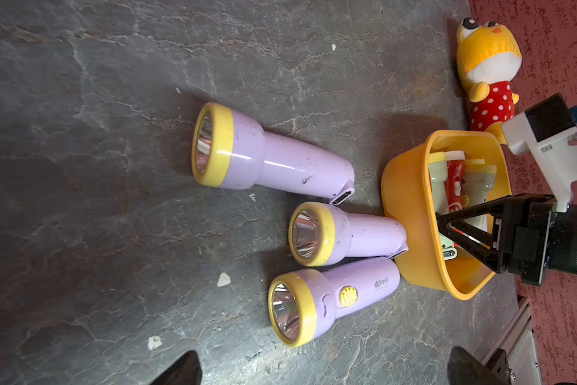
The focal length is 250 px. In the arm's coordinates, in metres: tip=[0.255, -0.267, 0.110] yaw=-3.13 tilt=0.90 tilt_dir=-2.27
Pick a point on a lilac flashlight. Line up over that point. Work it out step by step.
Lilac flashlight: at (242, 156)
Going straight down, the gripper lands at: (233, 319)
Error right in the picture ≈ -0.016 m (measured in the arm's xy plane; from this camera angle, the point appears right of the landing spot)
Error up in the picture ≈ 0.091 m
Picture right, in the arm's axes = (cos(yaw), sin(yaw)) = (cos(-3.13), sin(-3.13)) = (-1.000, -0.012)
Picture up, in the arm's axes = (-sin(yaw), cos(yaw)) = (0.012, -1.000)
Move = error right × picture right + error up × picture up = -0.016 × (-1.000, -0.012) + 0.091 × (0.012, -1.000) = (0.017, -0.091) m
Goal = tip + move = (0.255, -0.267) + (0.017, -0.091) = (0.272, -0.358) m
Length of the move = √(0.017² + (-0.091)²) = 0.093 m
Lined up to begin with (within 0.02 m)? 0.093 ≥ 0.02, so no
